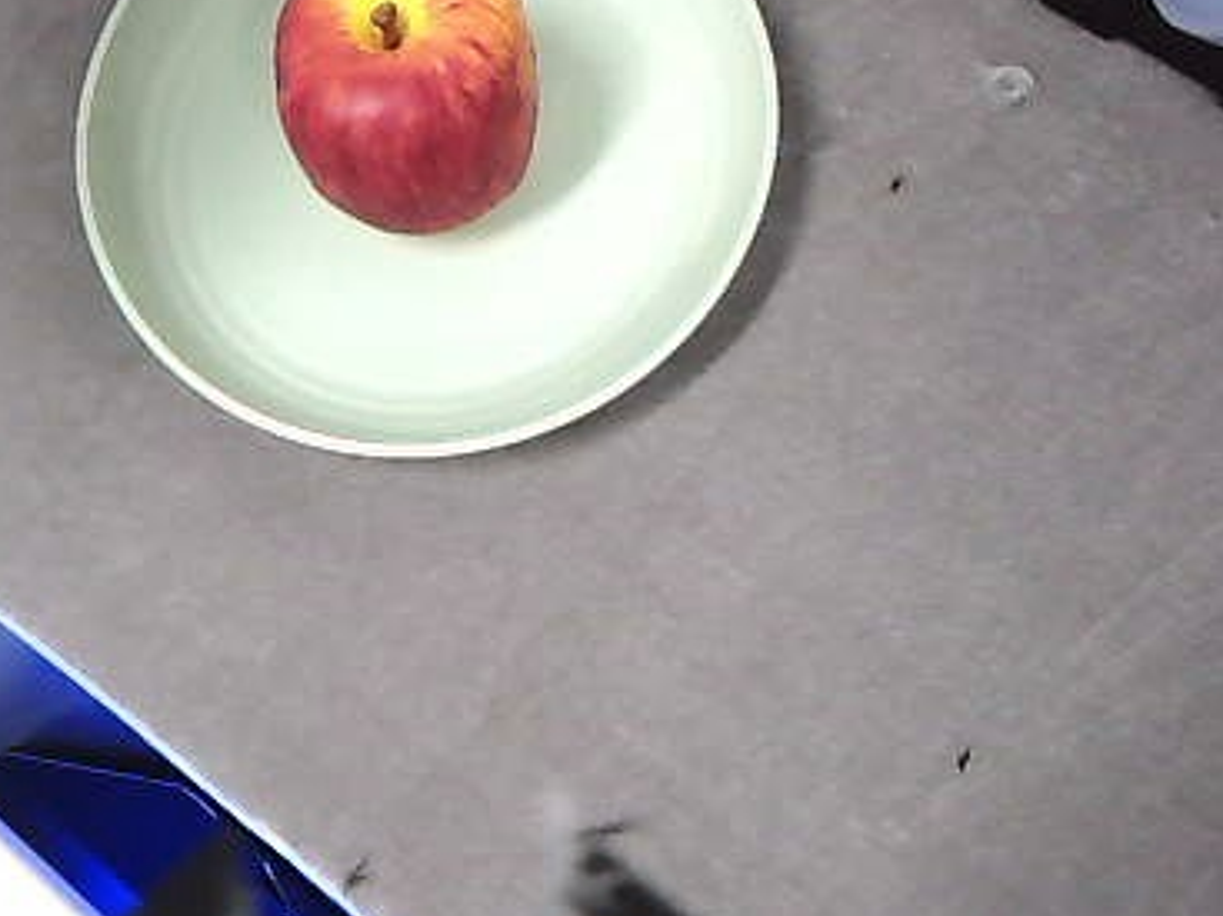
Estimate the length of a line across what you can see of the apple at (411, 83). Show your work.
Real size: about 6.7 cm
Opposite edges: (277, 97), (535, 72)
Apparent size = sqrt((535 - 277)^2 + (97 - 72)^2) = 259 px
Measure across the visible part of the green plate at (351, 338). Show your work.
Real size: about 19.8 cm
Opposite edges: (78, 136), (774, 136)
Apparent size = 774 - 78 = 696 px
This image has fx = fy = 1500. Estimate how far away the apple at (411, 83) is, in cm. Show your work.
Depth = focal length * real size / apparent size = 1500 * 6.7 / 259 = 38.8 cm
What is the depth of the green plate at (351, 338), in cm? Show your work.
Depth = focal length * real size / apparent size = 1500 * 19.8 / 696 = 42.7 cm
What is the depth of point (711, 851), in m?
0.395
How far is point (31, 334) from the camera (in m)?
0.450
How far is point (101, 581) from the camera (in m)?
0.430
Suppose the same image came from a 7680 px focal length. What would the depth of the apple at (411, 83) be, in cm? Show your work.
Depth = focal length * real size / apparent size = 7680 * 6.7 / 259 = 198.7 cm
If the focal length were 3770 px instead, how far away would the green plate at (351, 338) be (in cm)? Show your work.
Depth = focal length * real size / apparent size = 3770 * 19.8 / 696 = 107.2 cm
